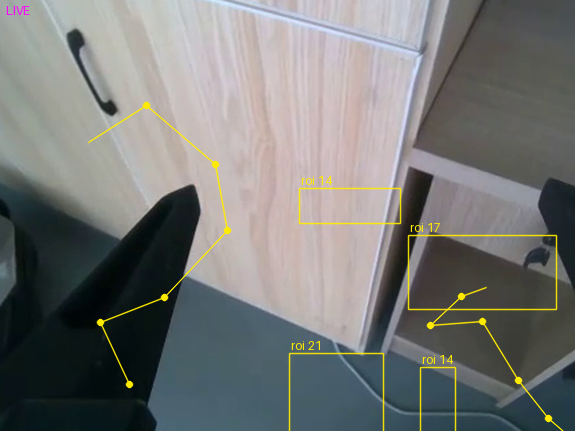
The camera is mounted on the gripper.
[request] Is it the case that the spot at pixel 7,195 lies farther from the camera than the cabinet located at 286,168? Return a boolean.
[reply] True
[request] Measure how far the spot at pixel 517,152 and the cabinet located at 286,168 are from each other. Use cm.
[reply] About 25.7 cm
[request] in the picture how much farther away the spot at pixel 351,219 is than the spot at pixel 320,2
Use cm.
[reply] About 20.9 cm
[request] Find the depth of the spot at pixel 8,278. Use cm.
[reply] About 97.2 cm
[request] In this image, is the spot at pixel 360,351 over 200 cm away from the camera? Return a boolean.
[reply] False
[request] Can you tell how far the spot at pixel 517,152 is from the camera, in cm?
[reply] About 42.5 cm
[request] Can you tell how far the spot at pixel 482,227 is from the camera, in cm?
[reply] About 48.4 cm
